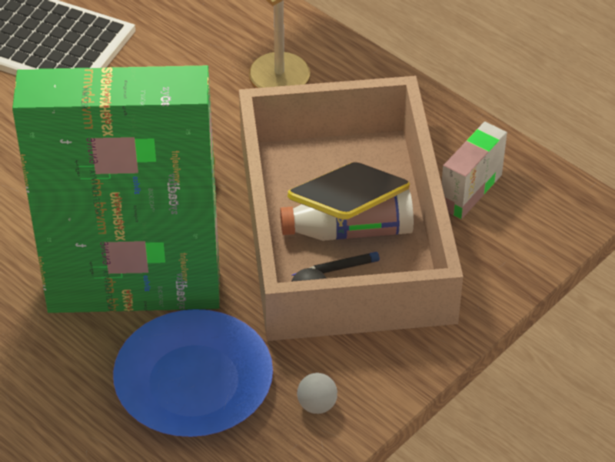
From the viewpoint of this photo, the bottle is 5.9 ft away.
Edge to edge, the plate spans 0.5 ft.
